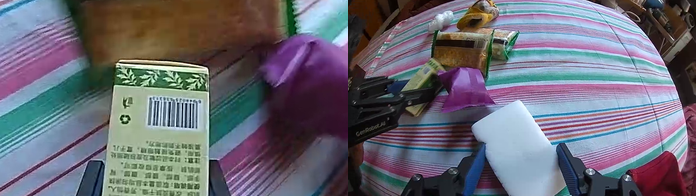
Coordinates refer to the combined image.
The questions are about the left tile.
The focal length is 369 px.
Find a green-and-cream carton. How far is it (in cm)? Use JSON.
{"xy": [156, 182], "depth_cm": 9.6}
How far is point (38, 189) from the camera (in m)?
0.125
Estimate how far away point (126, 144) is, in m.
0.101
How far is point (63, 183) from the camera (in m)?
0.128
